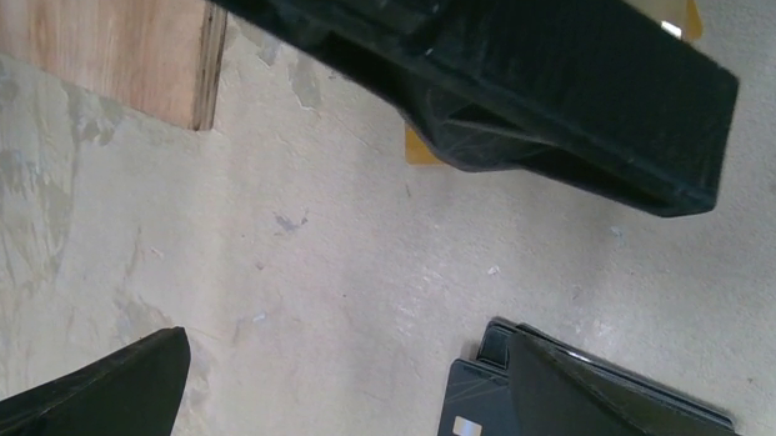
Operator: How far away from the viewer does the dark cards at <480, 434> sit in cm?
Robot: 21.0 cm
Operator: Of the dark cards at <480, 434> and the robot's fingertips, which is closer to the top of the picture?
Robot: The robot's fingertips
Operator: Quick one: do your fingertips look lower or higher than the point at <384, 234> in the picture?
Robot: Lower
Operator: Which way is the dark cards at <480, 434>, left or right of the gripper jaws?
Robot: Right
